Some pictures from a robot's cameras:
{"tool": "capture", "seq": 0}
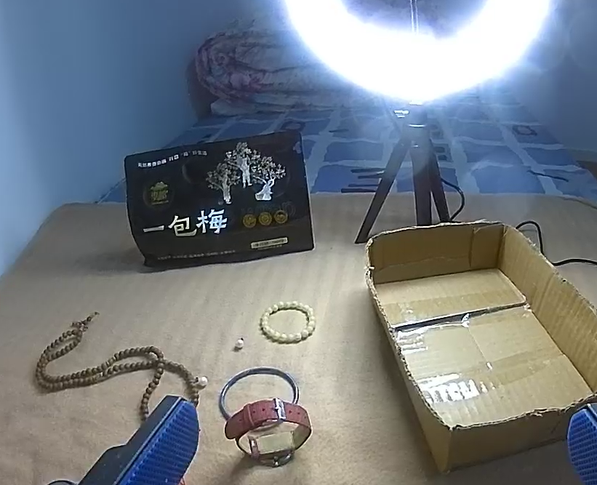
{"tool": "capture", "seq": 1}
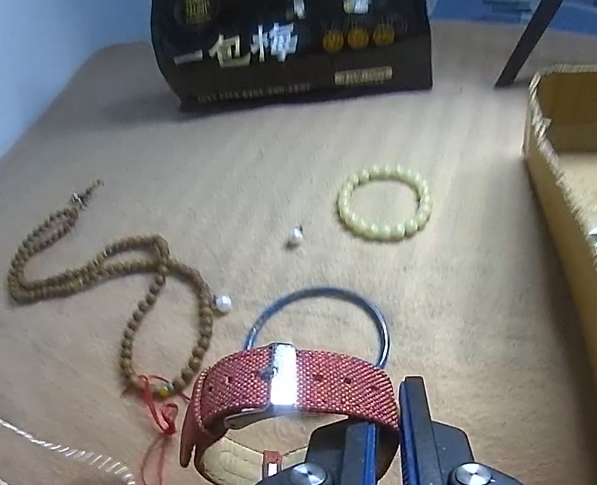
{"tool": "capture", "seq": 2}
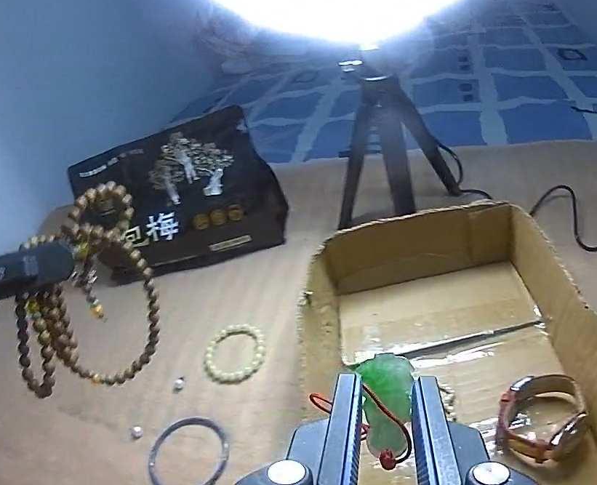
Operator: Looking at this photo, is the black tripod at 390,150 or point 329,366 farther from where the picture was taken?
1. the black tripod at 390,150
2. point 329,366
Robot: 1
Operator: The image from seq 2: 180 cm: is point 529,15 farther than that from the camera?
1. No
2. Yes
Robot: 1
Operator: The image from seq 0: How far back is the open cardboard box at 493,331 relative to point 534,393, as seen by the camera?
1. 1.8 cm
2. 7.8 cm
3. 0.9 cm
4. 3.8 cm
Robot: 2
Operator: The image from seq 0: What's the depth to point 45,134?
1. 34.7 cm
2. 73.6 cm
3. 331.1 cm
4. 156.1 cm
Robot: 2
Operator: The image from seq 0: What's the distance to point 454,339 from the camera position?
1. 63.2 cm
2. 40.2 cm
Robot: 2
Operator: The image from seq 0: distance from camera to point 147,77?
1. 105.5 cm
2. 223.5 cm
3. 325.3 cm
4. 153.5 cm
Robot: 1
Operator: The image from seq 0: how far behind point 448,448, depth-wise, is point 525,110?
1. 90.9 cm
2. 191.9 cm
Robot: 1
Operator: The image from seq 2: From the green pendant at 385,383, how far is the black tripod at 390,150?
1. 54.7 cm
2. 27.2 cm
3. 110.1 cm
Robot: 2
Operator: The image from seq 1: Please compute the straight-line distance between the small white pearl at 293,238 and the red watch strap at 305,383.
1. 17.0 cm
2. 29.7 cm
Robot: 1
